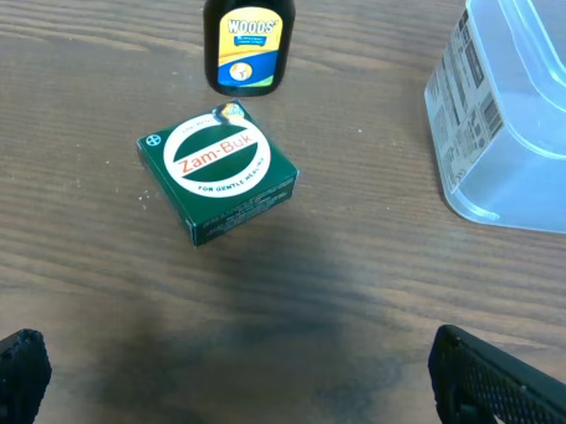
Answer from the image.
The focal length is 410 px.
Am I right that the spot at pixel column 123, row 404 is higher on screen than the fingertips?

no

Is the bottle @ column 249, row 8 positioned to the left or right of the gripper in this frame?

right

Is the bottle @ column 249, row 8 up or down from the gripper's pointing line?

up

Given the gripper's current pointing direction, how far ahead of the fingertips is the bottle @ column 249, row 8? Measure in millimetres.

roughly 173 millimetres

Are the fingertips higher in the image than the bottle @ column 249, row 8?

no

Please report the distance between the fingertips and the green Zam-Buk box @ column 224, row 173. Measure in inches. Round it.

roughly 5 inches

